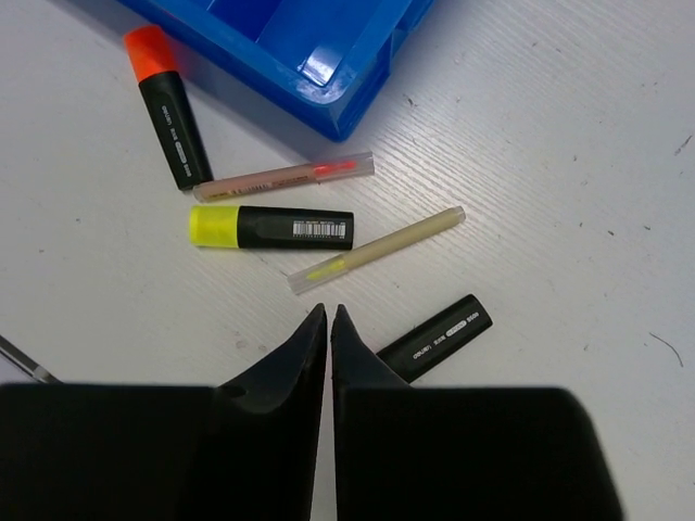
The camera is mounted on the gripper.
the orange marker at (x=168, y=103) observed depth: 27.1 centimeters
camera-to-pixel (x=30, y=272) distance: 29.7 centimeters
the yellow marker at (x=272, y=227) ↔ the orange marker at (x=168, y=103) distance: 10.5 centimeters
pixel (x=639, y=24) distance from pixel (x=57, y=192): 39.6 centimeters
